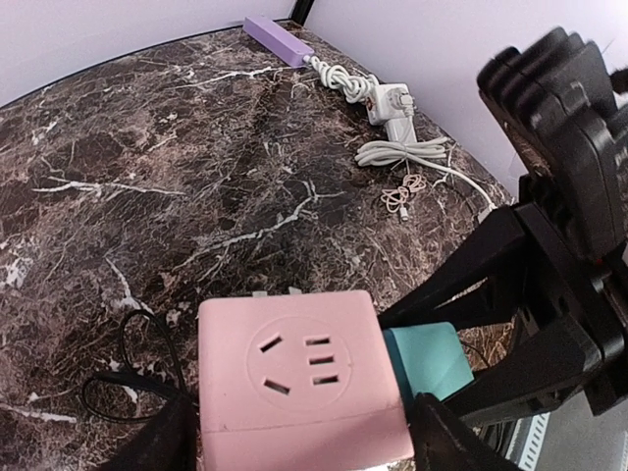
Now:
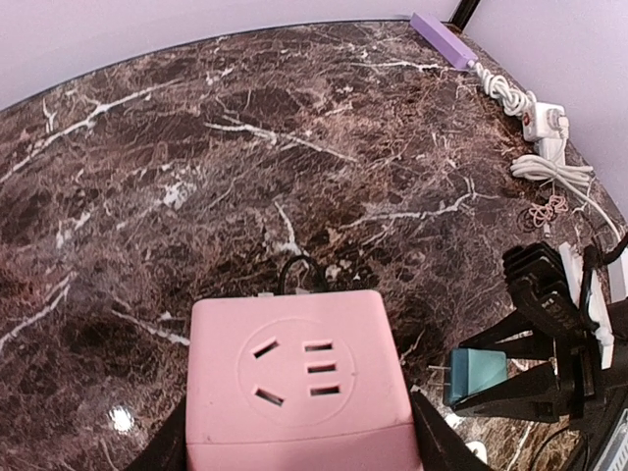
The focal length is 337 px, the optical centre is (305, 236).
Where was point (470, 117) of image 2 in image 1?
[307, 115]
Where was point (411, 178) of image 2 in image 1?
[243, 197]
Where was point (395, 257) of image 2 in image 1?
[235, 286]
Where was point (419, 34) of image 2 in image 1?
[252, 39]
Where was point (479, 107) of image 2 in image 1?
[317, 102]
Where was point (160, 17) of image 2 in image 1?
out of view
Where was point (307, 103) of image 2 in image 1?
[130, 143]
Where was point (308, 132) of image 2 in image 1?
[132, 175]
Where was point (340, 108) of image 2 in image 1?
[164, 140]
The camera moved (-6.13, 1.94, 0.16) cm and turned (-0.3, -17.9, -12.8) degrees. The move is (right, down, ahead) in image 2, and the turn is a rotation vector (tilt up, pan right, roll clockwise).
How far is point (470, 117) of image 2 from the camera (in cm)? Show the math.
In image 1: (307, 115)
Lens distortion: too large to triangulate
Depth by eye ≈ 44.8 cm
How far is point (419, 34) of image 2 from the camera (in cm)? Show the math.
In image 1: (252, 39)
Lens distortion: too large to triangulate
Depth by eye ≈ 54.9 cm
